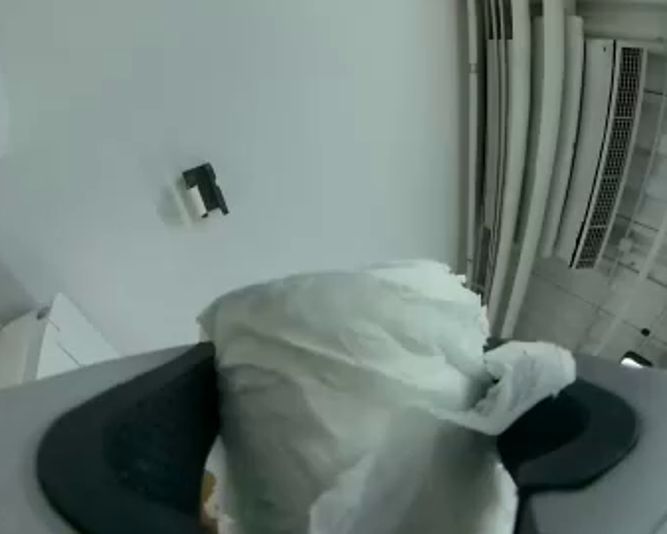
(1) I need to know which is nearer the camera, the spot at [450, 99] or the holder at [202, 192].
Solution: holder at [202, 192]
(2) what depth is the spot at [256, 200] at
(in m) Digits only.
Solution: 1.19
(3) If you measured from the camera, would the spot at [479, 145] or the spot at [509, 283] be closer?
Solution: spot at [479, 145]
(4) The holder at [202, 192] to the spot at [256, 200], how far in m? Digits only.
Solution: 0.23
